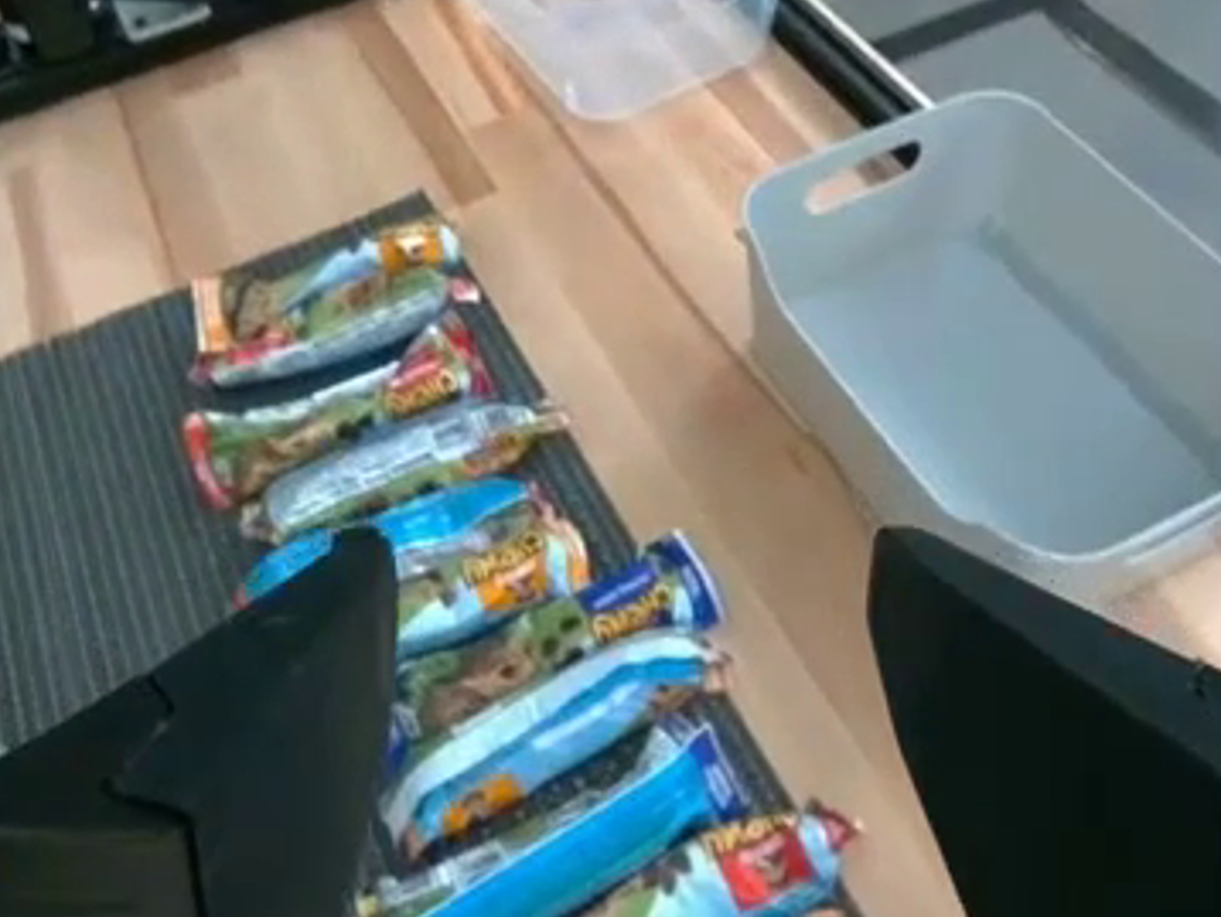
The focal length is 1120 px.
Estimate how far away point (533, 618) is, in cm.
40.3
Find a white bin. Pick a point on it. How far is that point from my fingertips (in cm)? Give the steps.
Where the fingertips would meet: at (658, 583), depth ≈ 10.9 cm
White bin: at (1062, 393), depth ≈ 46.1 cm
Ahead = object depth - fingertip depth = 46.1 - 10.9 = 35.2 cm
Right of the fingertips ≈ 20.3 cm
Down from the fingertips ≈ -1.9 cm
Straight-line distance = √(ahead² + right² + down²) = √(35.2² + 20.3² + (-1.9)²) = 40.7 cm
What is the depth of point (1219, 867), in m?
0.06
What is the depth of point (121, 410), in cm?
50.5
